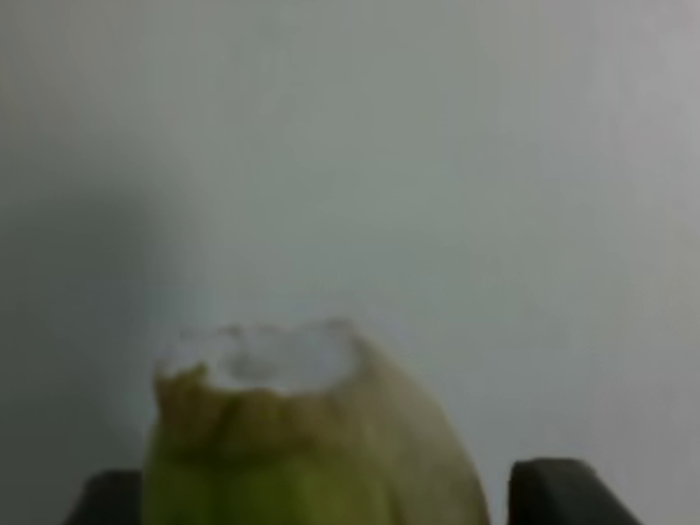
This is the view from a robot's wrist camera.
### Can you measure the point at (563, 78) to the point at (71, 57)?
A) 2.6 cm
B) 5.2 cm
B) 5.2 cm

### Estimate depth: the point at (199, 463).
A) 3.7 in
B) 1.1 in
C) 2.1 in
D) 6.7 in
A) 3.7 in

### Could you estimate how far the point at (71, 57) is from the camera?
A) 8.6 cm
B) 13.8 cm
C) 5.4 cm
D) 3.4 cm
B) 13.8 cm

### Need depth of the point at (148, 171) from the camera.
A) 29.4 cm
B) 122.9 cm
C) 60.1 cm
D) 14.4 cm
D) 14.4 cm

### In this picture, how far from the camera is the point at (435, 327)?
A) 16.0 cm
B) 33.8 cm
A) 16.0 cm

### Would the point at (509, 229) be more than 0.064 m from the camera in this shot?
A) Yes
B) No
A) Yes

